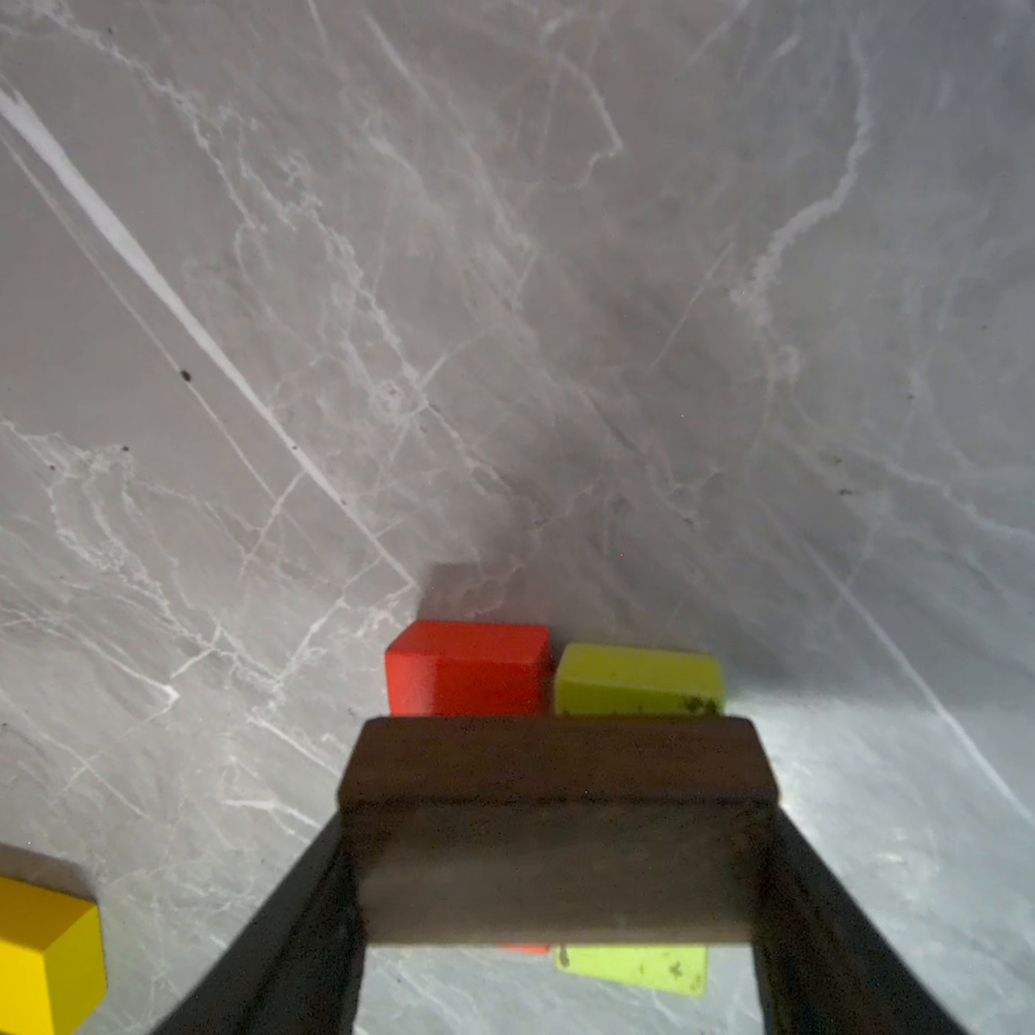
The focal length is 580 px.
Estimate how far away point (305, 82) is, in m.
0.106
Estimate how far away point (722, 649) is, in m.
0.113
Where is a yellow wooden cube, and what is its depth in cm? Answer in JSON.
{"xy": [610, 680], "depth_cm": 10.4}
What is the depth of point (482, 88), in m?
0.101
